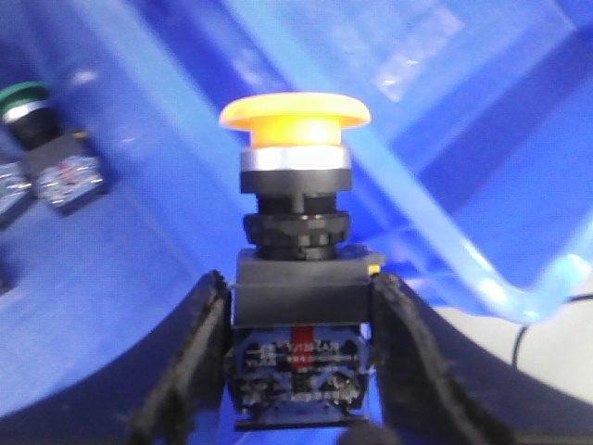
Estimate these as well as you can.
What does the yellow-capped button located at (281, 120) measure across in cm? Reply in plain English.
The physical width of the yellow-capped button located at (281, 120) comes out to 1.1 centimeters.
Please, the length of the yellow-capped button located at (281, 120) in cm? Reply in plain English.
The span of the yellow-capped button located at (281, 120) along its longest direction is 3.6 centimeters.
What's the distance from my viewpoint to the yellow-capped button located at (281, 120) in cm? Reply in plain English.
Seen from the camera, the yellow-capped button located at (281, 120) lies at a depth of 10.4 centimeters.
